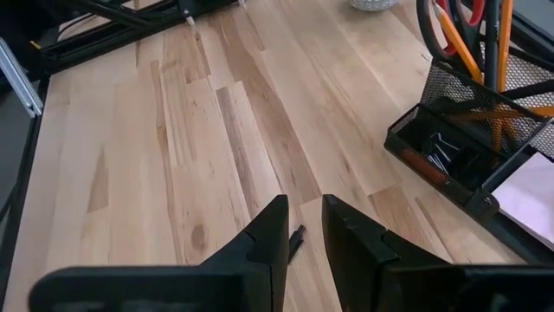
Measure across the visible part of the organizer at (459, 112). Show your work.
True size ≈ 13.5 cm
Edge pixels: (428, 75), (530, 155)
Size in pixels = √((530 - 428)² + (155 - 75)²) = 130 px
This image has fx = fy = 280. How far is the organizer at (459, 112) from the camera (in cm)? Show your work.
Distance = focal length · true size / size in pixels = 280 · 13.5 / 130 = 29.1 cm
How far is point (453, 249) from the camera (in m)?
0.267
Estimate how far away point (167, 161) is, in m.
0.387
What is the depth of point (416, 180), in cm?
30.6
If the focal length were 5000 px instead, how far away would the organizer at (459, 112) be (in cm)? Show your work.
Distance = focal length · true size / size in pixels = 5000 · 13.5 / 130 = 519.2 cm
